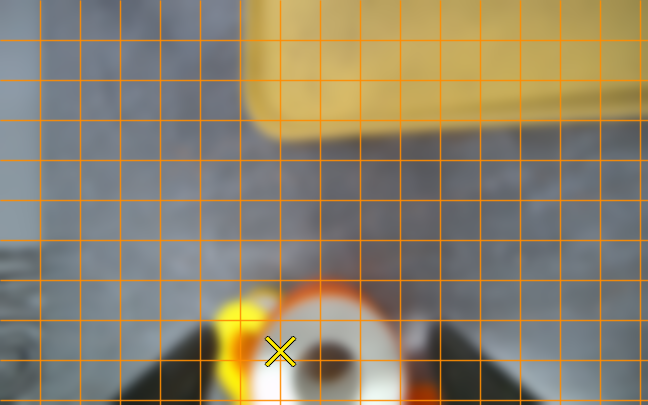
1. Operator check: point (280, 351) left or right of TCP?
Left
